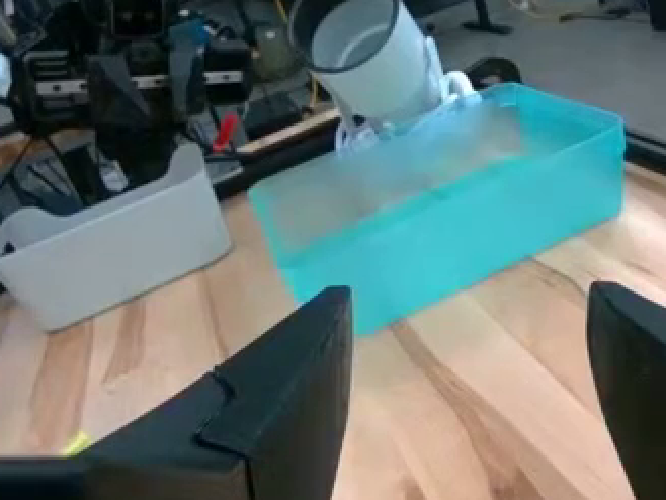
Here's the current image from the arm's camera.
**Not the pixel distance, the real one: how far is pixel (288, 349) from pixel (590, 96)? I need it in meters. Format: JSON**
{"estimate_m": 3.186}

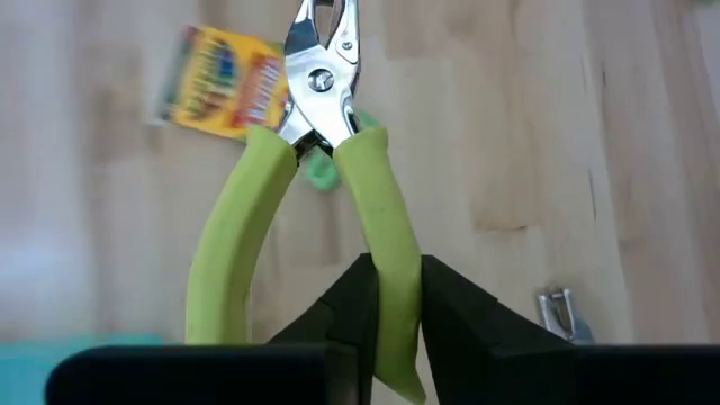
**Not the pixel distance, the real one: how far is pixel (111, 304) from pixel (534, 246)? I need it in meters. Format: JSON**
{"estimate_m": 0.286}

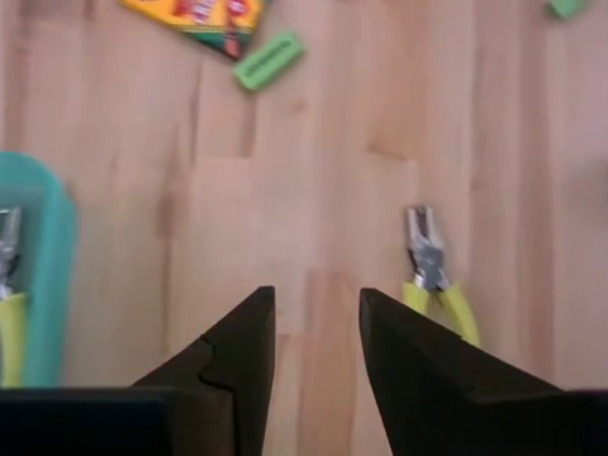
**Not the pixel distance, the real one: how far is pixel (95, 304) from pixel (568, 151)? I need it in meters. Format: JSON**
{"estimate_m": 0.400}

